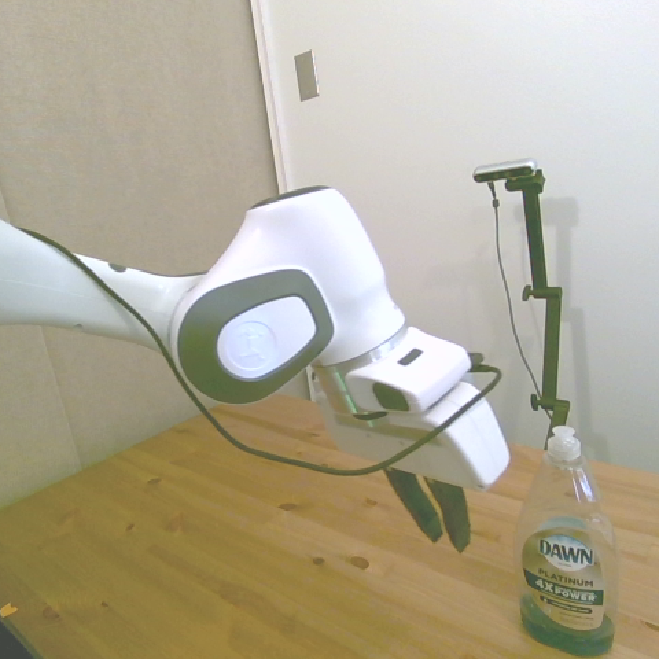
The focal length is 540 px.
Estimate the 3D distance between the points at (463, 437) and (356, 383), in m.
0.087
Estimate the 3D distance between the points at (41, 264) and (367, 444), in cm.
30.5
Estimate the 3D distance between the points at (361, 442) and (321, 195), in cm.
23.2
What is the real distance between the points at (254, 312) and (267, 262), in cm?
4.1
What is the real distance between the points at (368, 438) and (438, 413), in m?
0.119
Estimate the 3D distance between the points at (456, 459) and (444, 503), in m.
0.080
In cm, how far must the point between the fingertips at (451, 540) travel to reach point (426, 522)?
2.7
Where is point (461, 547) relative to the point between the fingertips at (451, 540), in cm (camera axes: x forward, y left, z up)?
-3.2, -0.3, 0.6
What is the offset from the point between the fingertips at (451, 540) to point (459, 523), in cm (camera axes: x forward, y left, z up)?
-3.9, 0.1, 2.9
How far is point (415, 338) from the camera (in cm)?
43.0
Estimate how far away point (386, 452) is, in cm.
47.5
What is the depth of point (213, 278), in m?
0.376
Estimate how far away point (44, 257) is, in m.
0.407
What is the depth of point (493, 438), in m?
0.396
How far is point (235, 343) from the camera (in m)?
0.359
